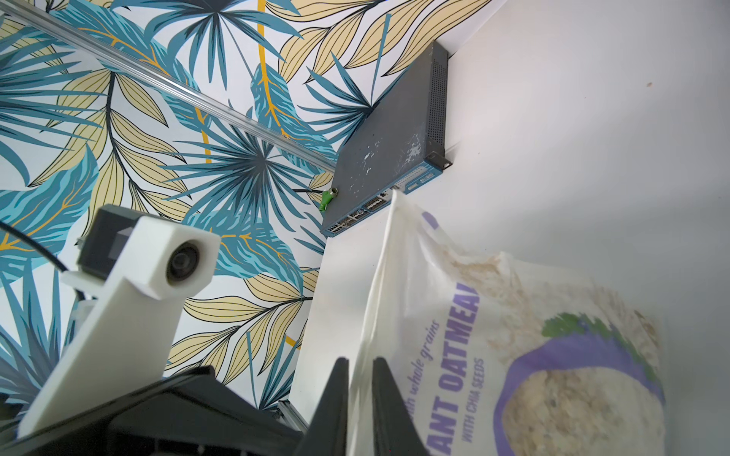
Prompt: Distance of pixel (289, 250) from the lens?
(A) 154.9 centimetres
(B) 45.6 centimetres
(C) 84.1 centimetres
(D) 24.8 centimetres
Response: C

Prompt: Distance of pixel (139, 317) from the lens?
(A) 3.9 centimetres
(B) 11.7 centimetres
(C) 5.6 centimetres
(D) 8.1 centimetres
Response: B

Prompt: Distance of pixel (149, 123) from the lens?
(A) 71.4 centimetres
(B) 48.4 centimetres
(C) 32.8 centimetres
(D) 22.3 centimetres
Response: A

